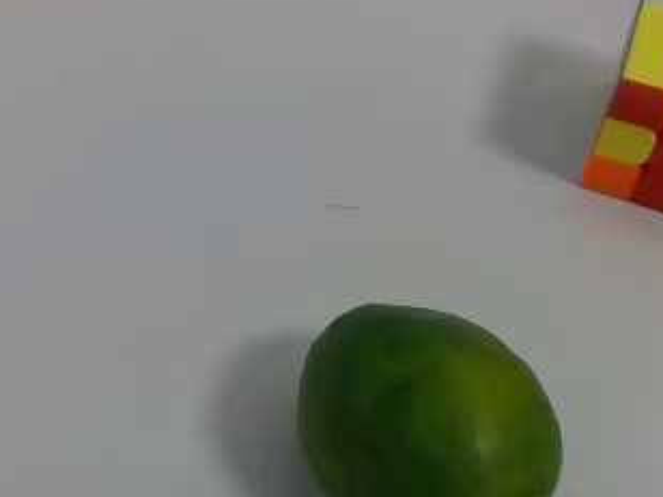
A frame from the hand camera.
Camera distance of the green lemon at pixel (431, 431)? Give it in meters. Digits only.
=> 0.271
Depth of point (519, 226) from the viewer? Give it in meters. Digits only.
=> 0.368
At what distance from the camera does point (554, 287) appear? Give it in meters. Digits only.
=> 0.355
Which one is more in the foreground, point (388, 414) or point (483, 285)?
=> point (388, 414)
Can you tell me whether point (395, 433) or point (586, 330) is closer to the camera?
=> point (395, 433)
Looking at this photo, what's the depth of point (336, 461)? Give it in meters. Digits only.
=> 0.283
